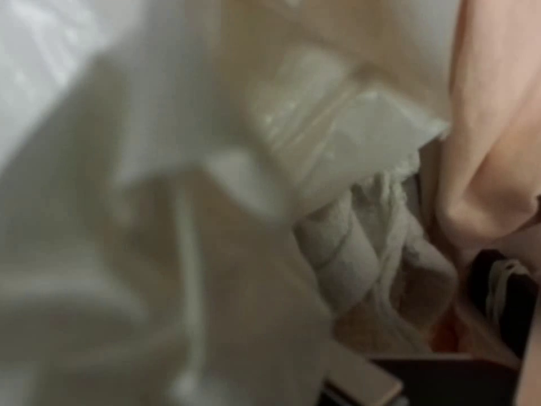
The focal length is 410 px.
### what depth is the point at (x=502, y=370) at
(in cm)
~8.9 cm

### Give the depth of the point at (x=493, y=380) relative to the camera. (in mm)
~85 mm

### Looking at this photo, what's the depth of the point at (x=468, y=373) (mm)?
~88 mm

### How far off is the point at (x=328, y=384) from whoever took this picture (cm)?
~7.6 cm

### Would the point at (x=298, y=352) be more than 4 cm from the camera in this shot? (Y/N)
Y

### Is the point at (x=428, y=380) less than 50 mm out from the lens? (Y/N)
N

